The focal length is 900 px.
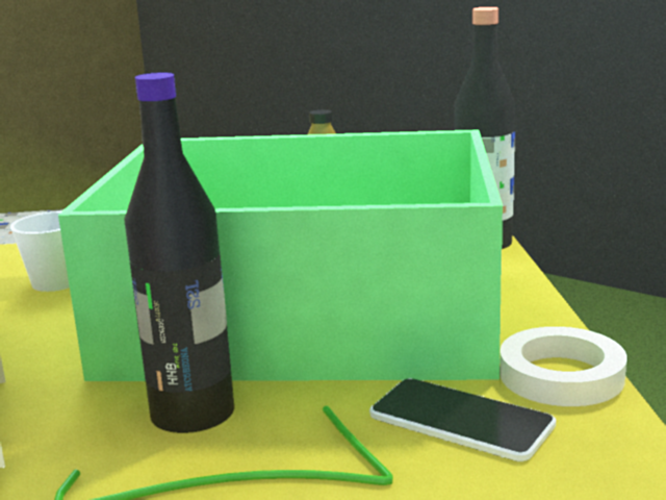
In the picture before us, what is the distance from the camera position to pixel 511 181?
115.3cm

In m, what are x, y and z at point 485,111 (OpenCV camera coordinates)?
(0.187, -0.169, 1.106)

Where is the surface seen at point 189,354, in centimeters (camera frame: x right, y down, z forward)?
(-12.0, 8.8, 75.7)

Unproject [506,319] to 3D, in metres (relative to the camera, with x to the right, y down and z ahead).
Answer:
(0.186, 0.074, 0.970)

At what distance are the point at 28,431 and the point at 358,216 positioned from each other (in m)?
0.35

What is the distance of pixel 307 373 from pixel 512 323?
241 millimetres

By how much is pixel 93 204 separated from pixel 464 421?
41.4 centimetres

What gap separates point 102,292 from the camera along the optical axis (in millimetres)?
846

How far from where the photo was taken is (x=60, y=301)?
1.08 metres

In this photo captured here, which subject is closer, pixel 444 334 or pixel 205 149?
pixel 444 334

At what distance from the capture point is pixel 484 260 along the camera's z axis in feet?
2.64

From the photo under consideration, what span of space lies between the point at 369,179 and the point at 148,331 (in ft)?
1.37

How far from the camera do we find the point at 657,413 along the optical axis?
2533 millimetres

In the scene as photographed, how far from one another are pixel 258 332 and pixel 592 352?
1.041 feet

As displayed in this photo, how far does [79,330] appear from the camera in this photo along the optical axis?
2.829ft

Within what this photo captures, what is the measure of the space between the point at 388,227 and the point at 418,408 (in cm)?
16.1

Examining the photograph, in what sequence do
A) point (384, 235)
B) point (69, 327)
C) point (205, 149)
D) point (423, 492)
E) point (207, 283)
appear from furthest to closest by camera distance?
point (205, 149)
point (69, 327)
point (384, 235)
point (207, 283)
point (423, 492)

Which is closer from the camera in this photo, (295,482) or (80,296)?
(295,482)

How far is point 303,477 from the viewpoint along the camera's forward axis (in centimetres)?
70.5

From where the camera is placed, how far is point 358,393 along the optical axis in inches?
32.79

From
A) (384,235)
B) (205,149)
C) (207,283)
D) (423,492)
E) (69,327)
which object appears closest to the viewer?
(423,492)

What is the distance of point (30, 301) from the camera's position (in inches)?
42.54
